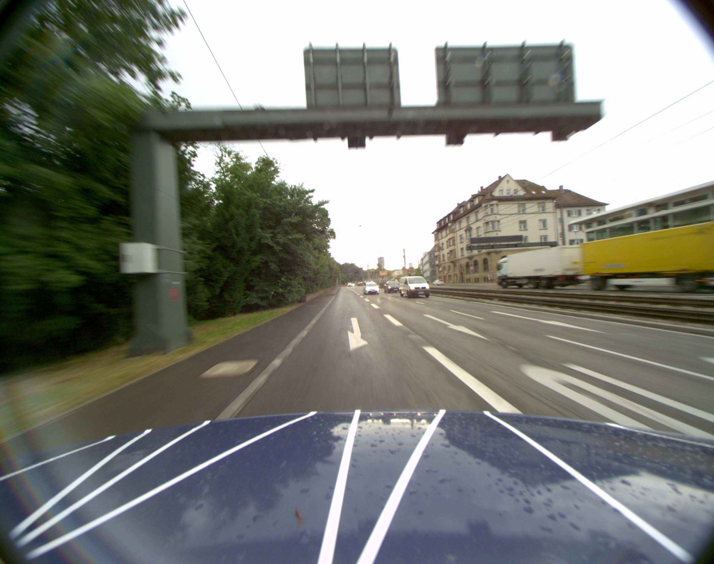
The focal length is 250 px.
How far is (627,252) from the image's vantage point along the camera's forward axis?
17525 mm

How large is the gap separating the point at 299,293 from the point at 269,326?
917cm

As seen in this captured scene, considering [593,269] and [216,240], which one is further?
[593,269]

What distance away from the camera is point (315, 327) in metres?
9.53

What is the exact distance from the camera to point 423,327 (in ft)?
30.2

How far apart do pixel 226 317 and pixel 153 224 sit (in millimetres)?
8849

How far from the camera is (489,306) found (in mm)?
14433

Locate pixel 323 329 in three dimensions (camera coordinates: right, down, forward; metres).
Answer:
(-1.27, 1.65, 9.17)

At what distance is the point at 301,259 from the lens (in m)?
17.2

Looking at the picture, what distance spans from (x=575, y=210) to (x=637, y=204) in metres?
29.8

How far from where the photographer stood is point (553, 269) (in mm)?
23592

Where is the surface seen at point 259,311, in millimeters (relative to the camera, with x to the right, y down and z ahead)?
(-6249, 1712, 15834)

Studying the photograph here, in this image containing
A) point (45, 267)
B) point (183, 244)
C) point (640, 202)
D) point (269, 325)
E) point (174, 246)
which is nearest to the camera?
point (45, 267)

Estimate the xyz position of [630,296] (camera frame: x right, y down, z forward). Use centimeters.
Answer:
(1717, 73, 1580)

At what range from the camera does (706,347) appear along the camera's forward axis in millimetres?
5675

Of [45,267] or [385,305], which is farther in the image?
[385,305]

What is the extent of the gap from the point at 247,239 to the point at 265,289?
12.7 ft

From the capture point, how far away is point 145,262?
5421 millimetres

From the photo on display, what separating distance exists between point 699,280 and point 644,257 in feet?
9.31

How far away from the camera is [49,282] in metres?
4.66

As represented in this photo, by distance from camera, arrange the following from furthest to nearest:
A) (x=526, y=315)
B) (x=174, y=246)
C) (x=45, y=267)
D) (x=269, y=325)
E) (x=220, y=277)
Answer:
(x=220, y=277), (x=526, y=315), (x=269, y=325), (x=174, y=246), (x=45, y=267)

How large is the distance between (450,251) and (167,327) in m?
66.7

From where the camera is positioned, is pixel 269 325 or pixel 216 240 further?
pixel 216 240
